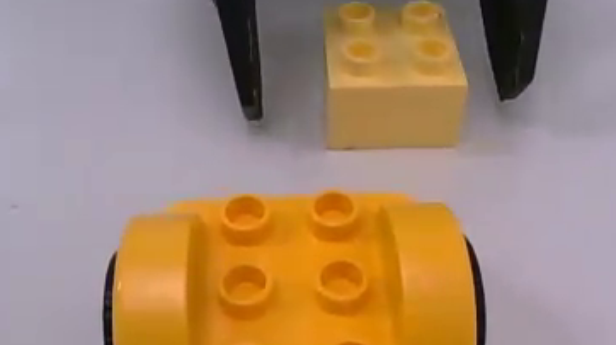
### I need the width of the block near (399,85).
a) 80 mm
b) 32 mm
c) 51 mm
b

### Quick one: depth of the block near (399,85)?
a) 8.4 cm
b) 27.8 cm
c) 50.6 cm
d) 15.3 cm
d

